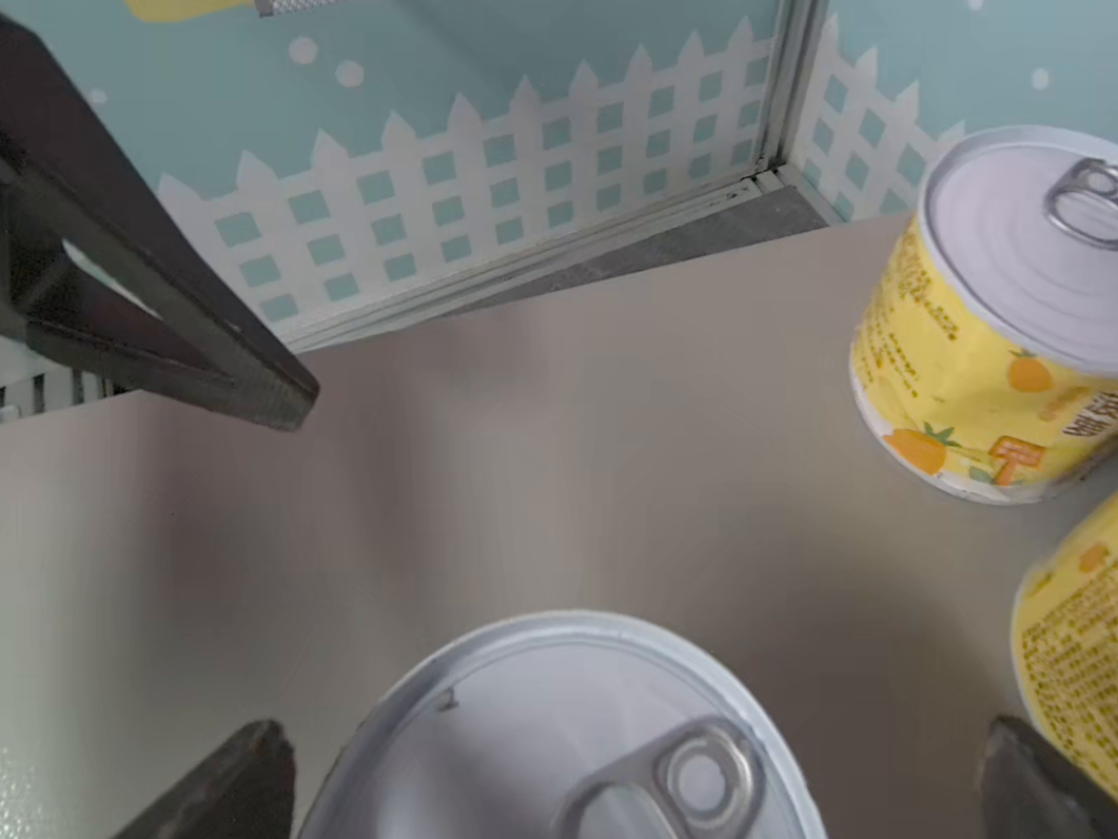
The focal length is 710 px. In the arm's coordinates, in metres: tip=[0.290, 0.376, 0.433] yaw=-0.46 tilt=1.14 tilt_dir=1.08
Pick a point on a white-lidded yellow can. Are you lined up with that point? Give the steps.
White-lidded yellow can: pixel (1069, 281)
Spot straight below the gripper: (622, 786)
Gap right in the picture ≈ 0.103 m
Gap up in the picture ≈ 0.096 m
Picture right, in the arm's axes = (cos(yaw), sin(yaw)) = (cos(-0.46), sin(-0.46)) = (0.896, -0.444)
Picture up, in the arm's axes = (-sin(yaw), cos(yaw)) = (0.444, 0.896)
Move = gap right × picture right + gap up × picture up = 0.103 × (0.896, -0.444) + 0.096 × (0.444, 0.896) = (0.135, 0.040) m
Goal = tip + move = (0.290, 0.376) + (0.135, 0.040) = (0.425, 0.416) m
Distance to move = √(0.135² + 0.040²) = 0.141 m
Lined up (within 0.02 m)? 0.141 ≥ 0.02, so no
